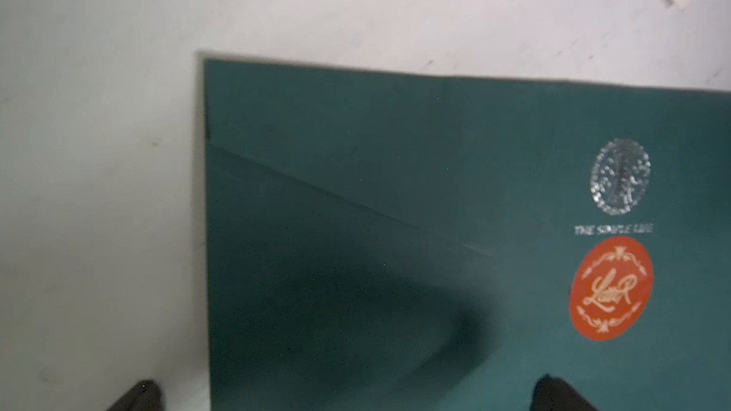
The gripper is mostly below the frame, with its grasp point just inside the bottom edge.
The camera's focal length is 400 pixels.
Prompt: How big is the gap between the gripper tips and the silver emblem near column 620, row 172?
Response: 9.3 cm

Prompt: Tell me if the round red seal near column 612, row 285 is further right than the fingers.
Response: yes

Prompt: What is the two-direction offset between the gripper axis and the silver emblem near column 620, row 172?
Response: right: 7.5 cm / up: 3.6 cm

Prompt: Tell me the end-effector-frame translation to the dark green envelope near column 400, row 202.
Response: right: 1.1 cm / up: 3.6 cm / forward: 2.5 cm

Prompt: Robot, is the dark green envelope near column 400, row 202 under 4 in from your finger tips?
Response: yes

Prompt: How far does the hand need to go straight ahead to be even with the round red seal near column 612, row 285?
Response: 3.2 cm

